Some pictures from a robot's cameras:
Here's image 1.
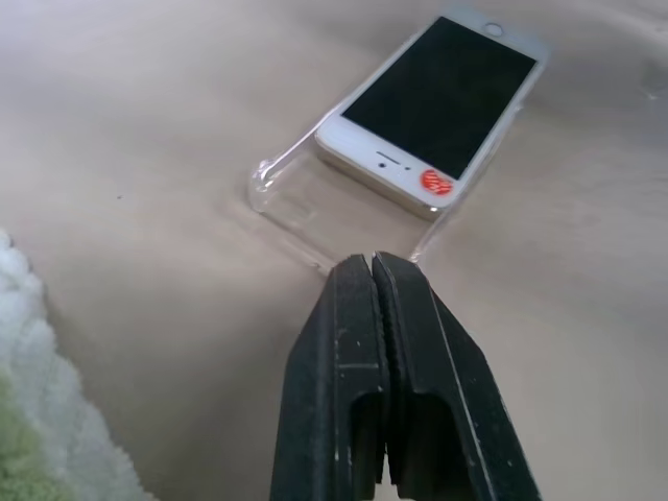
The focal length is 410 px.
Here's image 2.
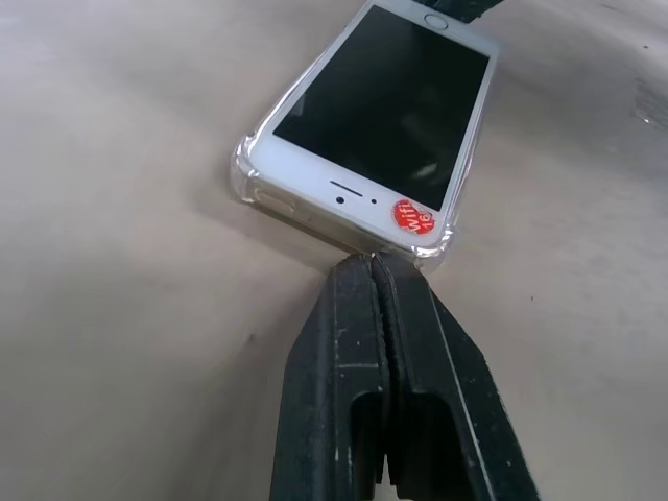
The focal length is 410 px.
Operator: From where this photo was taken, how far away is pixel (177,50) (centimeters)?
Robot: 12.9
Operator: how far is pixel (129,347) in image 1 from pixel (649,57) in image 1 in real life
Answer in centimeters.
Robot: 28.2
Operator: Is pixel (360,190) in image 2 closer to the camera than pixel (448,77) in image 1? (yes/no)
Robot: Yes
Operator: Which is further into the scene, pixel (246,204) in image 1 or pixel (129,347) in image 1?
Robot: pixel (246,204) in image 1
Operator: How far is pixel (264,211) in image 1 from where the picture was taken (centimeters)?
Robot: 12.4
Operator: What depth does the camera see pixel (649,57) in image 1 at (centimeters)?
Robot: 22.1
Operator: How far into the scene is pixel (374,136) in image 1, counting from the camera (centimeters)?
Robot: 13.9
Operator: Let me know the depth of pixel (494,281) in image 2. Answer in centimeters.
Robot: 11.2
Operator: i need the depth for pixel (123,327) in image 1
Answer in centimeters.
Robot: 9.6
